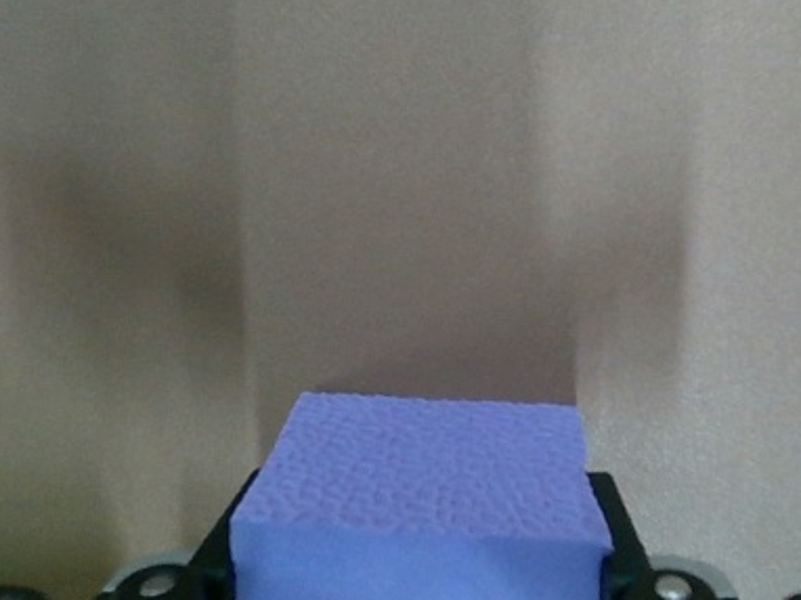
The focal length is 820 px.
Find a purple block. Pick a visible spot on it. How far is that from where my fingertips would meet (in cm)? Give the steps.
Where the fingertips would meet: pixel (431, 540), depth: about 16.4 cm
Purple block: pixel (422, 540), depth: about 12.1 cm
Ahead = object depth - fingertip depth = 12.1 - 16.4 = -4.3 cm
Right of the fingertips: about 0.1 cm
Down from the fingertips: about -1.6 cm
Straight-line distance = sqrt(ahead^2 + right^2 + down^2) = sqrt((-4.3)^2 + 0.1^2 + (-1.6)^2) = 4.6 cm
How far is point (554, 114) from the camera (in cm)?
16.8
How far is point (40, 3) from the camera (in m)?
0.168
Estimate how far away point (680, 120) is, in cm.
16.8
